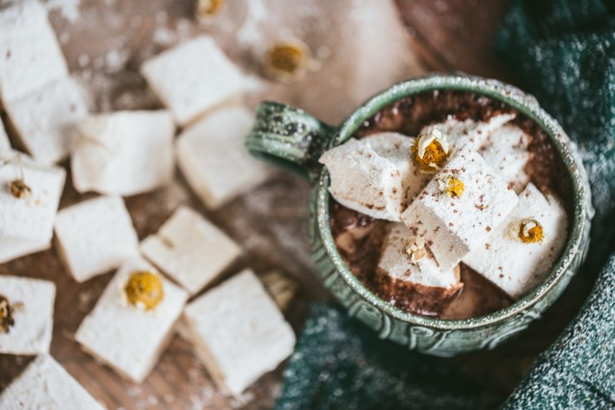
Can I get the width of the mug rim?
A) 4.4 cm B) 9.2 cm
B)
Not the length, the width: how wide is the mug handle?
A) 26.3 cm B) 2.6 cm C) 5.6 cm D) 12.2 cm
B)
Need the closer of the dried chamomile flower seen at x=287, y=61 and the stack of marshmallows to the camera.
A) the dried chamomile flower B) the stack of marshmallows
B)
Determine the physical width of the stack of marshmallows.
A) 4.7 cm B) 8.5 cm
B)
